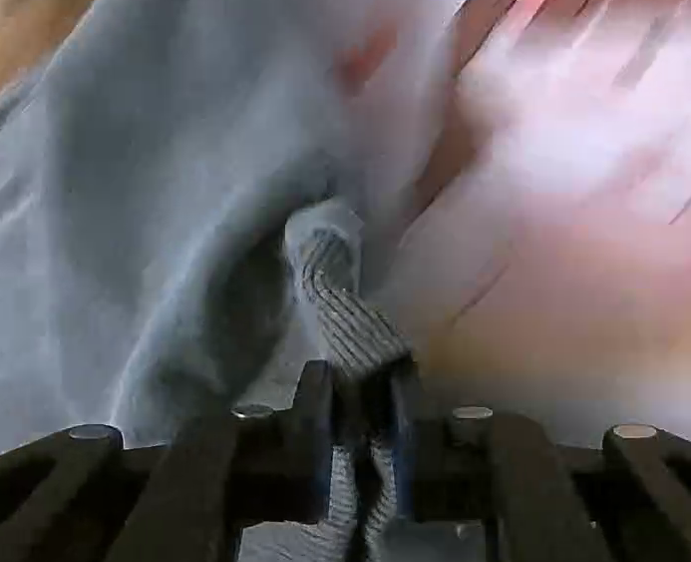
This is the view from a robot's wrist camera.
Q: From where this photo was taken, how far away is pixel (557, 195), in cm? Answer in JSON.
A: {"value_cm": 25.0}
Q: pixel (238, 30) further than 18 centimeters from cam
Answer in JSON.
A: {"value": true}
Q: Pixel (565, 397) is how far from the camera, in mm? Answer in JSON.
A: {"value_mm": 219}
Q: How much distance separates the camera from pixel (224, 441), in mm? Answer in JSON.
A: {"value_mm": 91}
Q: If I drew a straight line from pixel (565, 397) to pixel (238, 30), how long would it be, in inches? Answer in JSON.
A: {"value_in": 6.2}
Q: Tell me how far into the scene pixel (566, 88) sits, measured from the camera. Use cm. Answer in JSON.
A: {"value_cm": 26.7}
